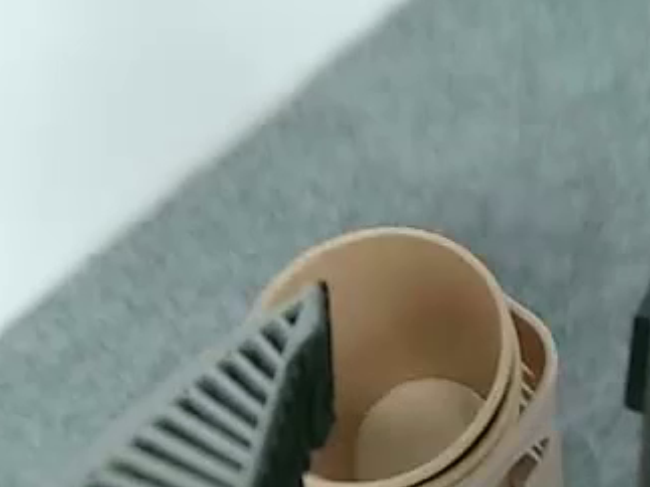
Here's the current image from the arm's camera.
[request] Quick one: the spot at <63, 59> nearer the lens than the spot at <276, 347>? (yes/no)
[reply] No
[request] Quick one: the spot at <570, 304> nearer the lens than the spot at <188, 35>? (yes/no)
[reply] Yes
[request] How far apart are the spot at <276, 347> and the spot at <63, 59> in real space, point to point? Answer in centimeters.
[reply] 39.1cm
